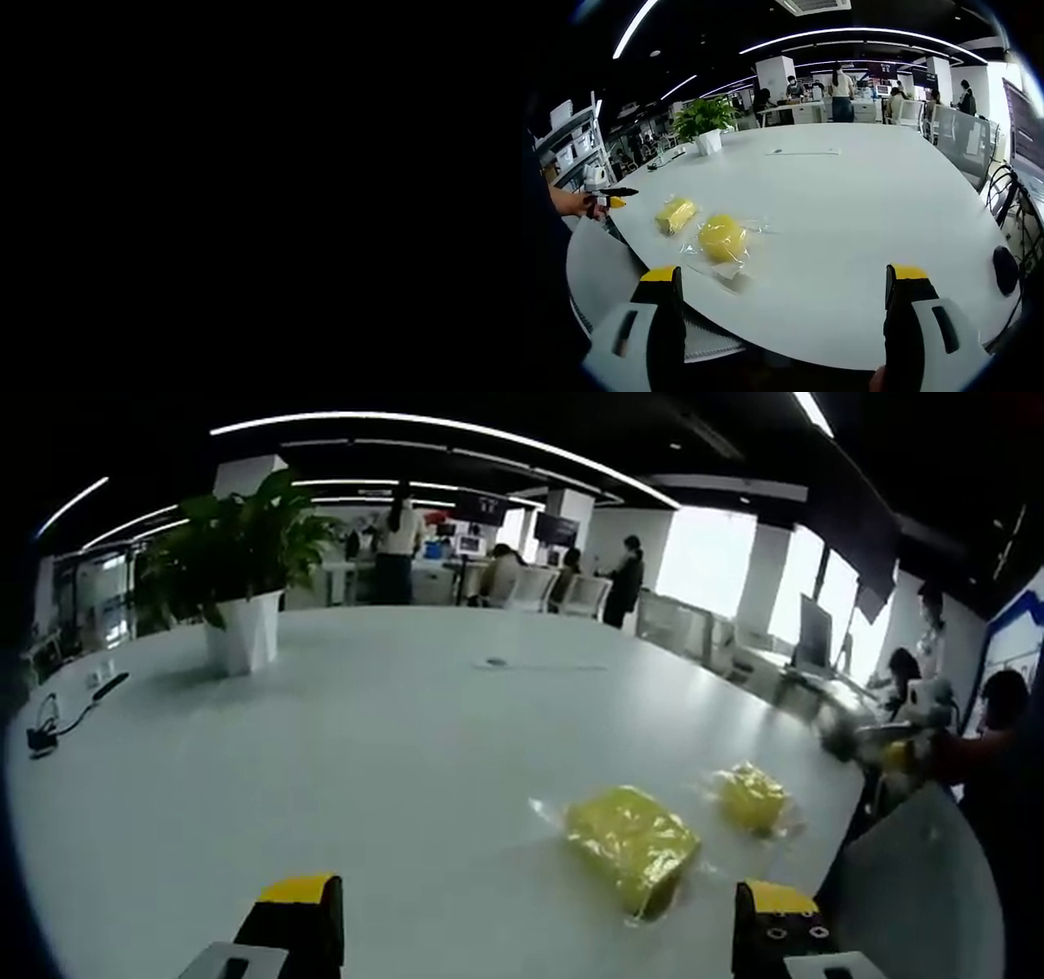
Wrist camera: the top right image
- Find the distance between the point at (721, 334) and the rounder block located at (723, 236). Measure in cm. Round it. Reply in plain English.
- The point at (721, 334) and the rounder block located at (723, 236) sit about 15 centimeters from each other.
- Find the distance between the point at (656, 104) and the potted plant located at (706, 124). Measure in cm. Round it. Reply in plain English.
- The point at (656, 104) and the potted plant located at (706, 124) sit about 613 centimeters from each other.
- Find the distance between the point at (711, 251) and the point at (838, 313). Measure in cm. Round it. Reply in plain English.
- The point at (711, 251) and the point at (838, 313) sit about 20 centimeters from each other.
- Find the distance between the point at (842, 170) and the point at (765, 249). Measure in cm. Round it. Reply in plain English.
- The point at (842, 170) and the point at (765, 249) sit about 31 centimeters from each other.
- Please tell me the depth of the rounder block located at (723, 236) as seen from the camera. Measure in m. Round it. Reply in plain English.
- In this image, the depth of the rounder block located at (723, 236) is roughly 0.25 meters.
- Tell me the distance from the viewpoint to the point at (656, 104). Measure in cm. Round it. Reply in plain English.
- Measured from the camera, the point at (656, 104) is 430 centimeters away.
